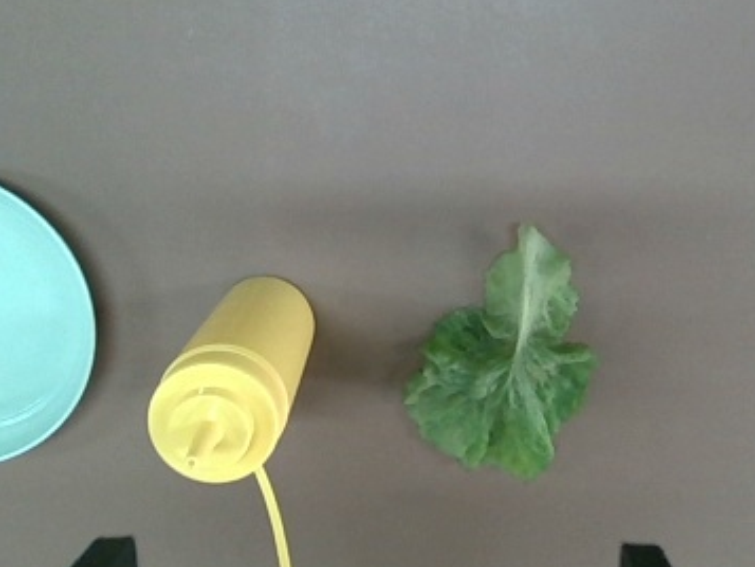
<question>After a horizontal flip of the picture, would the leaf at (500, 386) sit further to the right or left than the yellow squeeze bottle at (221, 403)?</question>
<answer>Left</answer>
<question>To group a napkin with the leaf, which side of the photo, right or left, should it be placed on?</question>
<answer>Right</answer>
